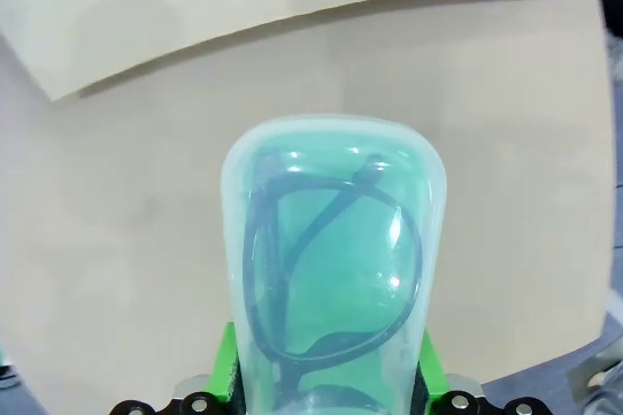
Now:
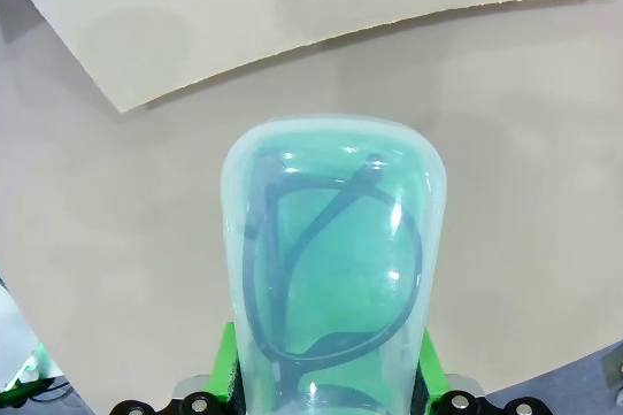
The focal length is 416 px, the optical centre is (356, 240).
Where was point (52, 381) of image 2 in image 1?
[4, 370]
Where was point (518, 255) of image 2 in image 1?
[453, 261]
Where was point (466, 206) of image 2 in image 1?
hidden
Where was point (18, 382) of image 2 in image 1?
out of view
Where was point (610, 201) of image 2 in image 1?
[553, 209]
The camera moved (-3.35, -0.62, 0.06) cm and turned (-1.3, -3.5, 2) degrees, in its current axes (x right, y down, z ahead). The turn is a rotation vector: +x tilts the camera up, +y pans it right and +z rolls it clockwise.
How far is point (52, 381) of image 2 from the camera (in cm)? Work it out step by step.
Match in image 1: (4, 370)
Lens distortion: too large to triangulate
Depth by eye ≈ 50.4 cm
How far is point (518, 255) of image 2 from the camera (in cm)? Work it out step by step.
Match in image 1: (453, 261)
Lens distortion: too large to triangulate
Depth by eye ≈ 31.3 cm
